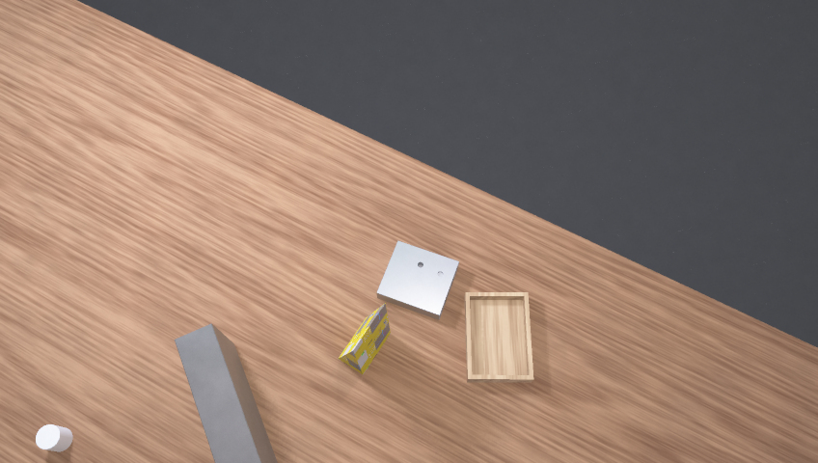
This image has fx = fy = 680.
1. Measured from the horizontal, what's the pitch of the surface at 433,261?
0°
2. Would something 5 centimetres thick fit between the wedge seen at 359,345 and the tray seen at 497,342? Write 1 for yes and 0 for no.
1
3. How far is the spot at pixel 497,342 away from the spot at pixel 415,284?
12 centimetres
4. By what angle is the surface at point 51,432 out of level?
1°
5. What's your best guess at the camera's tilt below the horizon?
67°
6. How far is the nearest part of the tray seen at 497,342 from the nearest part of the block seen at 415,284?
2 centimetres
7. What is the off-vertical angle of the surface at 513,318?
90°
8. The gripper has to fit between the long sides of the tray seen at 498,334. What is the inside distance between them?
7 centimetres
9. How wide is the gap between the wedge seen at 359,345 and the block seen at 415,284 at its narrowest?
3 centimetres
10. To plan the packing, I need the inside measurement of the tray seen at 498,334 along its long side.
9 centimetres
